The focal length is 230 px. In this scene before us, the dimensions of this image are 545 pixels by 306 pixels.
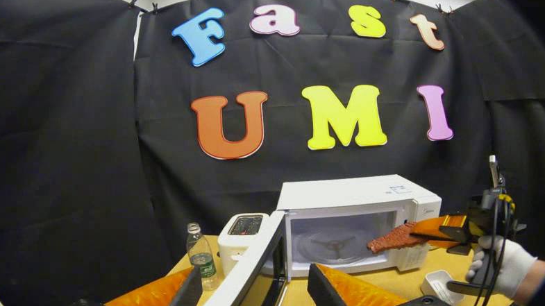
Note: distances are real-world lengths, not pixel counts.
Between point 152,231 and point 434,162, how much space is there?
4.589ft

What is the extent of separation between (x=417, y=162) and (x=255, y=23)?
1071 millimetres

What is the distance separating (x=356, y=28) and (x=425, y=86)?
0.468m

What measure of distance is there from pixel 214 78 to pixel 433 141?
1.076 metres

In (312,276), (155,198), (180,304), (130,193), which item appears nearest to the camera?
(180,304)

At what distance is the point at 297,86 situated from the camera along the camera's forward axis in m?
0.927

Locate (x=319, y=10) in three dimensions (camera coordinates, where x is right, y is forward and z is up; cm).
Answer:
(25.5, 90.4, 84.4)

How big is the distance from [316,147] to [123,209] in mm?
876

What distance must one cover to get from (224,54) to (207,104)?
28.8 centimetres

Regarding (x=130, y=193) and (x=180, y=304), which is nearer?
(x=180, y=304)

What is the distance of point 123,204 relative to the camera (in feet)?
2.476

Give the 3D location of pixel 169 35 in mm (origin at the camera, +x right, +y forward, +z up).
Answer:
(-503, 894, 700)

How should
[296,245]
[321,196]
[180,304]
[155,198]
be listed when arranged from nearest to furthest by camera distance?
[180,304] → [321,196] → [296,245] → [155,198]

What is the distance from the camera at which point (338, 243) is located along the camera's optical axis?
25.08 inches

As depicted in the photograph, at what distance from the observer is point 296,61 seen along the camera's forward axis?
3.033 feet

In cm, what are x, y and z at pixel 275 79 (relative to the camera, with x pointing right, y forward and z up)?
(1.9, 92.8, 36.8)

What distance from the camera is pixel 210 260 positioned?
1.578 feet

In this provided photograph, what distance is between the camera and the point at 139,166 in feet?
2.774

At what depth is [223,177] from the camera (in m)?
0.916

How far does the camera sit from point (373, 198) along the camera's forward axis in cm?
49.6

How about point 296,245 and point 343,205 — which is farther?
point 296,245

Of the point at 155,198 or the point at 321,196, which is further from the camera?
the point at 155,198

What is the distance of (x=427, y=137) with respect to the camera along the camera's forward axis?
868mm
